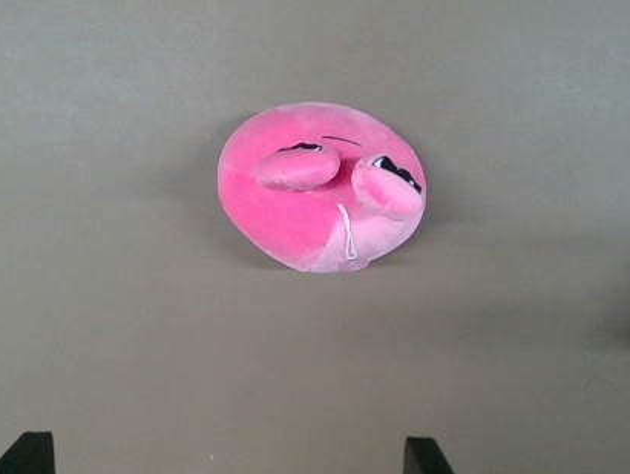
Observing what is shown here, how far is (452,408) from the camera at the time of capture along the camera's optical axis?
64.0 centimetres

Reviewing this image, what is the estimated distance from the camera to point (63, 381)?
62.2 cm

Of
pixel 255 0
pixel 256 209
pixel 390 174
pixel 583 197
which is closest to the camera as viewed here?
pixel 390 174

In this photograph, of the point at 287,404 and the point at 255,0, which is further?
the point at 287,404

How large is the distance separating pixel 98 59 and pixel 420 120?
32.2cm

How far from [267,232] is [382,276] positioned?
0.164m

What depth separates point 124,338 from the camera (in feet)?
2.024

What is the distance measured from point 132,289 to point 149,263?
3.4cm

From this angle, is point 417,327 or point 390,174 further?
point 417,327

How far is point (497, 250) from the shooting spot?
24.26 inches

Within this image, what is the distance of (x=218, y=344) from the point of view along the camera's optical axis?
621mm

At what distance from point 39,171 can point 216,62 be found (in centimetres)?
21.3

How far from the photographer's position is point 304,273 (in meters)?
0.613

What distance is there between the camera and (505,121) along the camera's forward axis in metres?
0.597

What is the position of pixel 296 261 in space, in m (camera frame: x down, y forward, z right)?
(0.022, 0.520, -0.017)

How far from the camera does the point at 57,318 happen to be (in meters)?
0.611

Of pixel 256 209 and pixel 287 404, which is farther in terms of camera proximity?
pixel 287 404

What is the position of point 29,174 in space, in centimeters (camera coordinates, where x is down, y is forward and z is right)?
(-6.5, 58.7, -29.2)

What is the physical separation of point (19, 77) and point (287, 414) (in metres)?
0.445

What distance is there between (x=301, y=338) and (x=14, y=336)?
1.014ft

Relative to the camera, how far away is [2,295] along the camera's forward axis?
605mm

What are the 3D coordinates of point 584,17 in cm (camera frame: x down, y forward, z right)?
(-20.7, 58.4, 25.3)

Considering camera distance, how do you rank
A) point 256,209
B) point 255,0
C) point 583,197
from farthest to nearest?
point 583,197
point 255,0
point 256,209
